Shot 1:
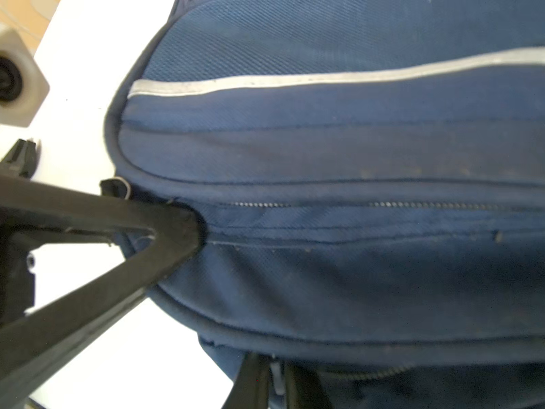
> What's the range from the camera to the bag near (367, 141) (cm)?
7.1
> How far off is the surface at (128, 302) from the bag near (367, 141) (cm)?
9.2
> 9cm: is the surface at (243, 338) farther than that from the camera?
No
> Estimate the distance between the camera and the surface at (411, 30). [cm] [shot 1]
8.7
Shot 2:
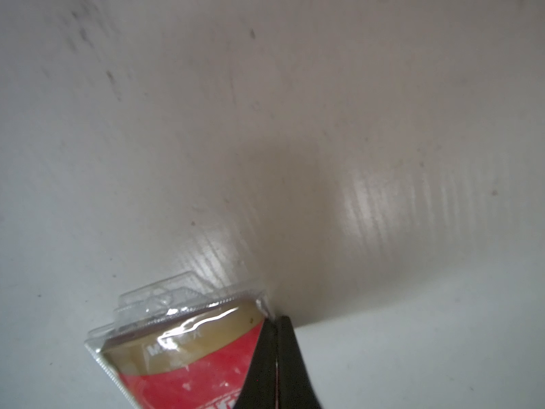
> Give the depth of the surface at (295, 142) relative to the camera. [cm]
7.1
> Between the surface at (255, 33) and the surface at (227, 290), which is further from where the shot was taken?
surface at (227, 290)
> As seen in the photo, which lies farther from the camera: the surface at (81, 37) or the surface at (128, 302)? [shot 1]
surface at (81, 37)
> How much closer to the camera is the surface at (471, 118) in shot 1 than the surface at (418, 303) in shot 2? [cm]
2.6
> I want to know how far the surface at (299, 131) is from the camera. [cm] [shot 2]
7.0
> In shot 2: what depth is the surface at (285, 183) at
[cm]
7.7
